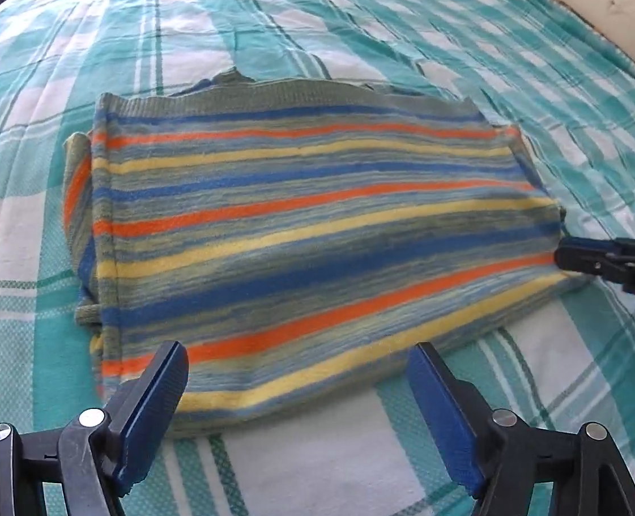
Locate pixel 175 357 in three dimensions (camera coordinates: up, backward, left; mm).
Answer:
(-30, -96, 42)

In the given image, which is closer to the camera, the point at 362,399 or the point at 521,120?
the point at 362,399

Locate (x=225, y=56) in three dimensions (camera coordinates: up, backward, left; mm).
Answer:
(219, -326, 97)

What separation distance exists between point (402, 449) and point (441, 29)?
2.705 ft

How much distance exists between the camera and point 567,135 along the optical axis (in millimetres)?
452

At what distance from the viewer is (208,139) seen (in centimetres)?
23.7

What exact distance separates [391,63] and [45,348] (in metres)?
0.47

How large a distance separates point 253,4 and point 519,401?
2.091 feet

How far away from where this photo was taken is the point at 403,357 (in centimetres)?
16.9

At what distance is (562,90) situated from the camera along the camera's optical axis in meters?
0.60

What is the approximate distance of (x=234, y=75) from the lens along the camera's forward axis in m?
0.26

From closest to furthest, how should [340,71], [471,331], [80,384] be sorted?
[80,384], [471,331], [340,71]

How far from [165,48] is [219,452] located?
0.40m

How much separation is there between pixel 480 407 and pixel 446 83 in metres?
0.46

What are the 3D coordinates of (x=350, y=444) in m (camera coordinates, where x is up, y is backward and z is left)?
(-0.082, -0.139, -0.016)

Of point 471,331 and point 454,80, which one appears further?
point 454,80

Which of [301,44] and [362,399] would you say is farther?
[301,44]

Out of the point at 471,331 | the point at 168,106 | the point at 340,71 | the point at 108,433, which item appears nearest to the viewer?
the point at 108,433

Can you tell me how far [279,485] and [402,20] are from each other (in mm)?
792

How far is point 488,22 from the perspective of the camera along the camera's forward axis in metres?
0.78

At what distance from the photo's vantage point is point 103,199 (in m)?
0.19

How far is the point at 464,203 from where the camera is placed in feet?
0.81

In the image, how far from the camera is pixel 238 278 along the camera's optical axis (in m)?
0.18
